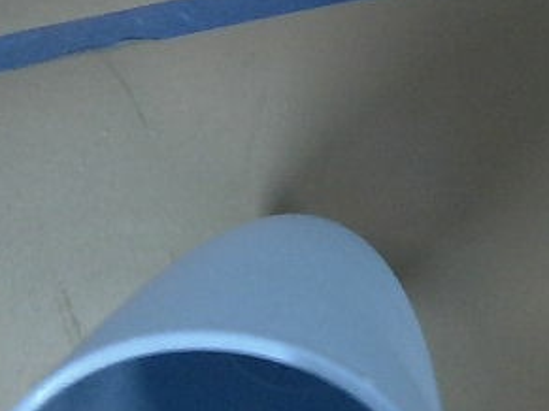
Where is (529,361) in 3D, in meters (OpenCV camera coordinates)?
(0.075, 0.046, 0.253)

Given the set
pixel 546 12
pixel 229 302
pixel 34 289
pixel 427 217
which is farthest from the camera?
pixel 34 289

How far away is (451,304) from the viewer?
0.251 meters

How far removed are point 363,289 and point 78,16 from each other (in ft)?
0.383

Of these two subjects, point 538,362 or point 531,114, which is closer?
point 531,114

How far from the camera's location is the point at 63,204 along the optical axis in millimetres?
261

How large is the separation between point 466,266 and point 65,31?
0.423ft

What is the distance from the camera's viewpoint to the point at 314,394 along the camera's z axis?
0.767 feet

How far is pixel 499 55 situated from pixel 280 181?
0.070 meters

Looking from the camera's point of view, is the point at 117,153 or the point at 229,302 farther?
the point at 117,153

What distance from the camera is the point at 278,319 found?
0.455 feet

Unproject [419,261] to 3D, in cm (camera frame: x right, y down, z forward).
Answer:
(4.2, 1.6, 24.9)

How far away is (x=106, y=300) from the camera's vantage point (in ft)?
0.879

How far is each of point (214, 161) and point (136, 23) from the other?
0.043 m

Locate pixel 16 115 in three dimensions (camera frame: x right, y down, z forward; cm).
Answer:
(-7.2, -2.5, 25.5)

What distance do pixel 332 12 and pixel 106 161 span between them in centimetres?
7.7

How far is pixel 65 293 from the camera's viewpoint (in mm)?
269

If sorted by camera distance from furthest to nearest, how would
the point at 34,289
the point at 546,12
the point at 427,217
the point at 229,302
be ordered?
the point at 34,289
the point at 427,217
the point at 546,12
the point at 229,302

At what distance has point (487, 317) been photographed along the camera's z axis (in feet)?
0.823

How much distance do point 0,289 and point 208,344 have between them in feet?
0.522

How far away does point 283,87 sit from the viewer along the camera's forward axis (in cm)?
24.1

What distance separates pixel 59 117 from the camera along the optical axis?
0.831 ft

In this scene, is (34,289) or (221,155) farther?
(34,289)
